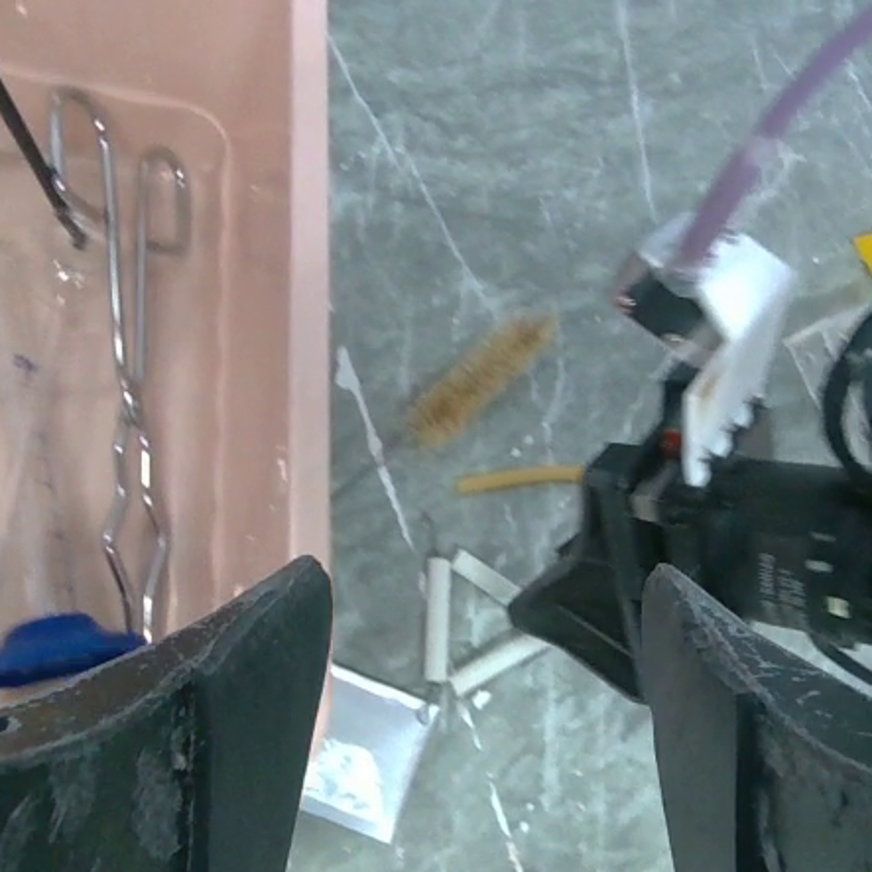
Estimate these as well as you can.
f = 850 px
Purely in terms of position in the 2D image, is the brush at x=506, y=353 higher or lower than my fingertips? Higher.
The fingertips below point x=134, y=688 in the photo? No.
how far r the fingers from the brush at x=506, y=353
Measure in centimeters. About 30.2 cm.
